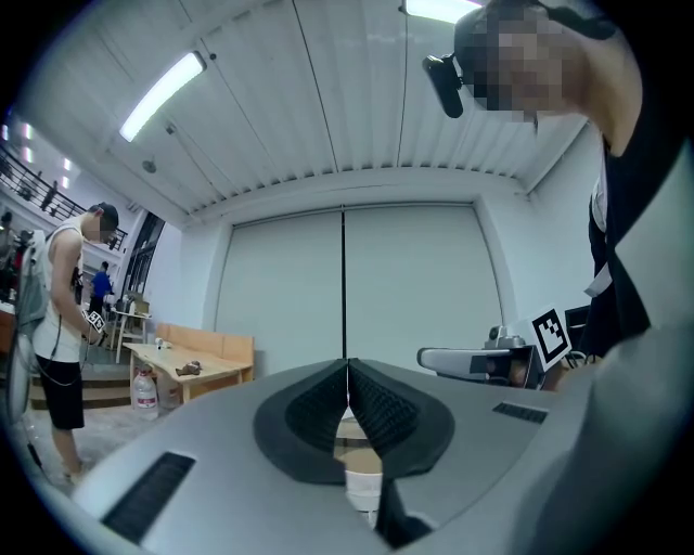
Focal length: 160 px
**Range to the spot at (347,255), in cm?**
~182 centimetres

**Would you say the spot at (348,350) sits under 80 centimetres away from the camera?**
nope

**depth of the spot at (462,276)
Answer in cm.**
~156 centimetres

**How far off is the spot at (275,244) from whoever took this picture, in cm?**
~201 centimetres

